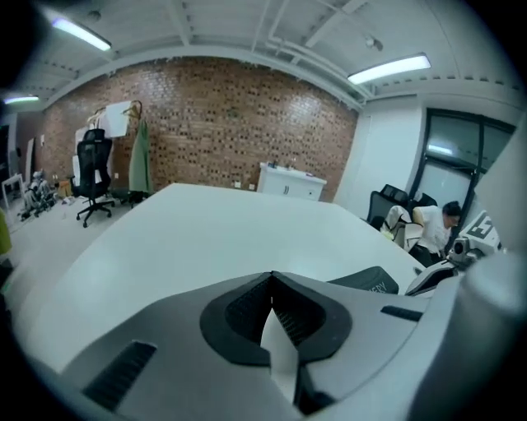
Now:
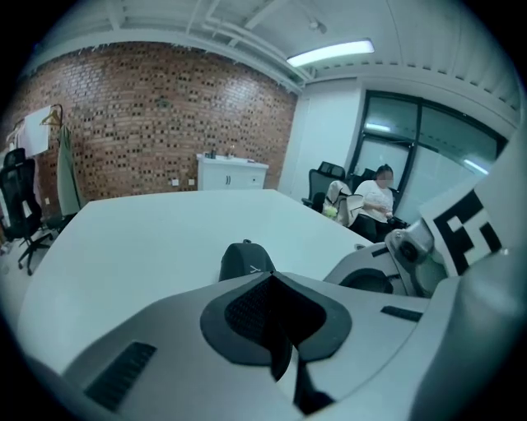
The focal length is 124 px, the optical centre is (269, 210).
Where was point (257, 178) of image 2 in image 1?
[313, 192]
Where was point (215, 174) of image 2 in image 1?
[275, 183]
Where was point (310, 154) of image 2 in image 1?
[369, 174]
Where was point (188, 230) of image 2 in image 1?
[277, 225]
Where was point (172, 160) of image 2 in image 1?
[238, 165]
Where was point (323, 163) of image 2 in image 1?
[386, 186]
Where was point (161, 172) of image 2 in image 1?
[227, 173]
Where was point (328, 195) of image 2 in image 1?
[387, 219]
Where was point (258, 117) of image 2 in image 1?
[320, 133]
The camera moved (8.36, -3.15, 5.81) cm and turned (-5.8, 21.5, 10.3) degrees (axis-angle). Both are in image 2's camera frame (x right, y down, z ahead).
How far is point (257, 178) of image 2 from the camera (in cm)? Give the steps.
Same point in image 1: (313, 192)
Lens distortion: small
Corrected for the turn = (313, 192) rotated by (5.8, -21.5, -10.3) degrees = (260, 177)
Disparity in x = 260 − 257 = 3 px, too small to triangulate
Estimated depth ≈ 194.4 cm
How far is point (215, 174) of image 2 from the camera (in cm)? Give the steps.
Same point in image 1: (275, 183)
Lens distortion: small
Corrected for the turn = (275, 183) rotated by (5.8, -21.5, -10.3) degrees = (220, 171)
Disparity in x = 220 − 215 = 5 px, too small to triangulate
Estimated depth ≈ 150.4 cm
